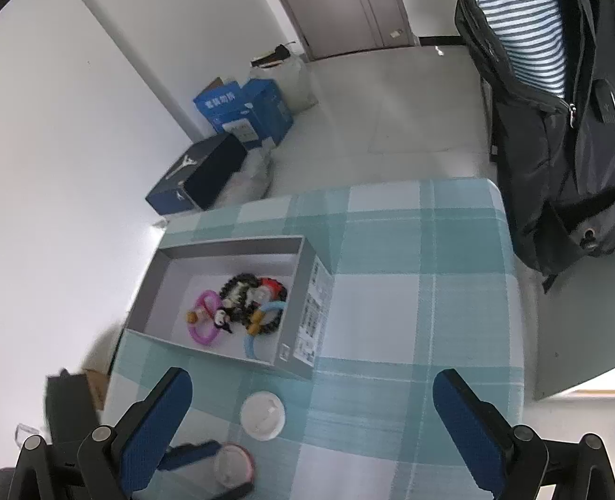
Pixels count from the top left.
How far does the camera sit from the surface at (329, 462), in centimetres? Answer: Roughly 16.8 centimetres from the viewpoint.
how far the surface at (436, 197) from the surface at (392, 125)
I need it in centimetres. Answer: Estimated: 97.3 centimetres.
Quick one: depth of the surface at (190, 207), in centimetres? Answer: Around 92.7 centimetres.
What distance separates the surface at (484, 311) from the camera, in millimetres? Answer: That's 186 millimetres.
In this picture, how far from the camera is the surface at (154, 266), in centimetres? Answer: I'd estimate 28.1 centimetres.
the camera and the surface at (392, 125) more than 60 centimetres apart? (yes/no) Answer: Yes.
